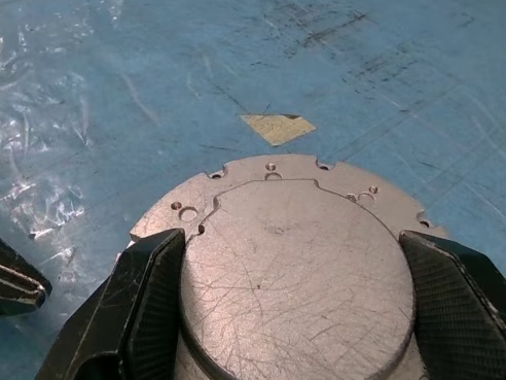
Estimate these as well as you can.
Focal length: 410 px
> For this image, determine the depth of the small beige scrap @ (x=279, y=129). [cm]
19.9cm
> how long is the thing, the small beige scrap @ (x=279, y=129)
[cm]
2.9cm
